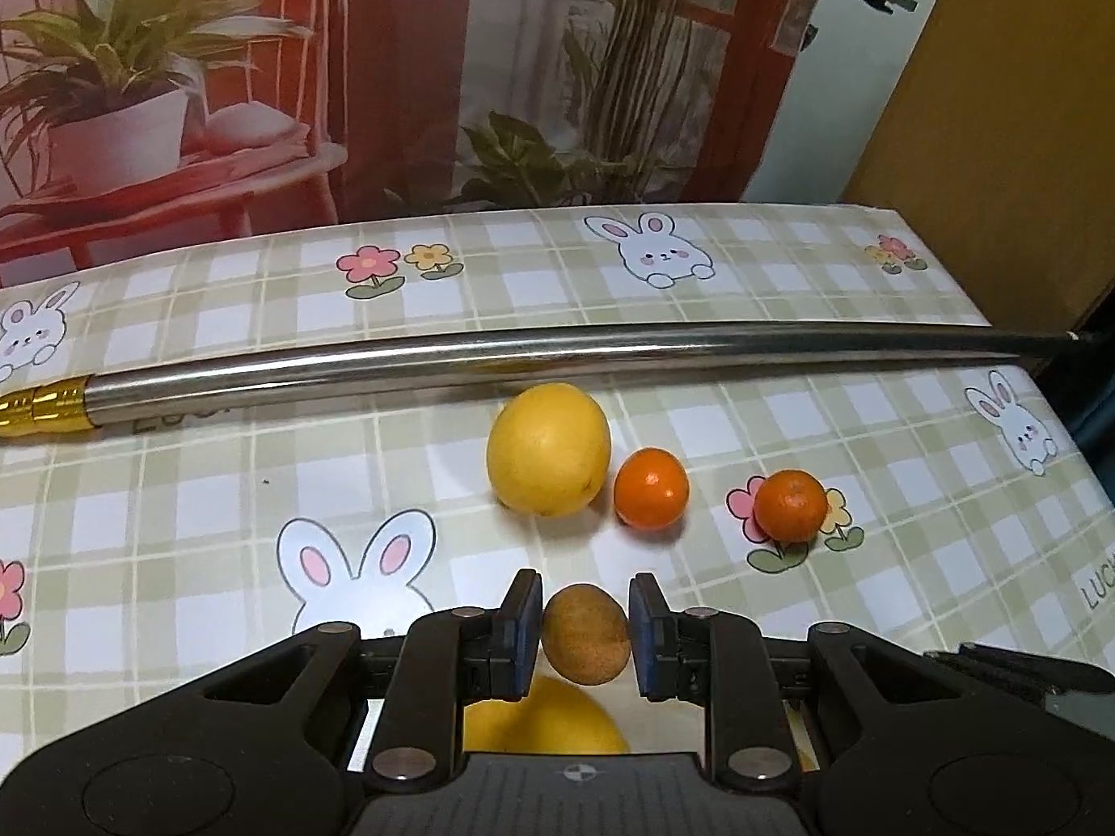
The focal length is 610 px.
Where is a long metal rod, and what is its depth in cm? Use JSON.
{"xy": [442, 360], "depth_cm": 29.5}
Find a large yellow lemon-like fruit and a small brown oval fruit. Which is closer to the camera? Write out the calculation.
Large yellow lemon-like fruit: at (551, 440), depth: about 25.0 cm
Small brown oval fruit: at (586, 630), depth: about 13.7 cm
Comparison: 13.7 < 25.0
Answer: small brown oval fruit
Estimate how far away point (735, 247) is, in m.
0.44
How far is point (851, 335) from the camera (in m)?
0.36
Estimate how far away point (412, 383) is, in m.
0.30
